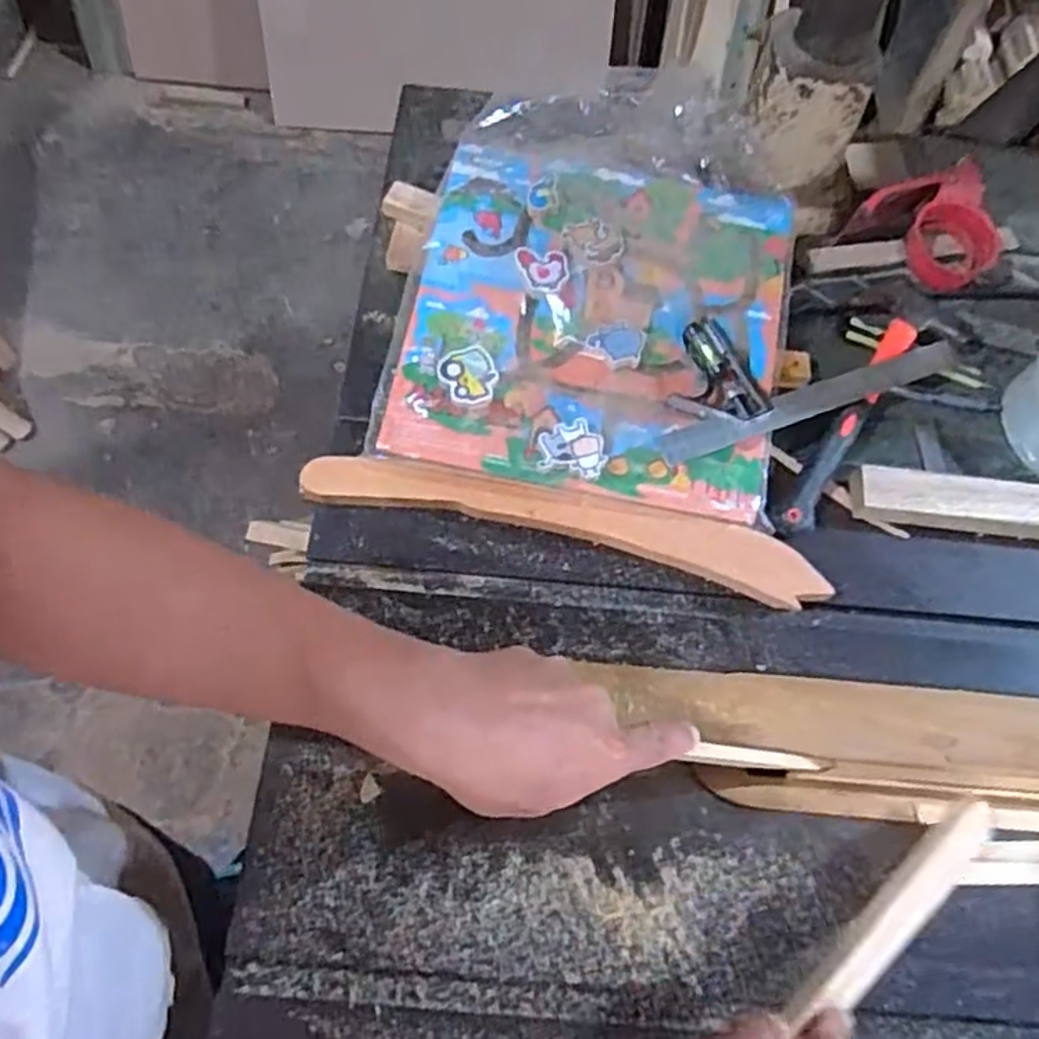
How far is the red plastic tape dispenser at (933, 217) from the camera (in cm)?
73.0
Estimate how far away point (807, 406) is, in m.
0.65
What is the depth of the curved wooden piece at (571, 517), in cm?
62.1
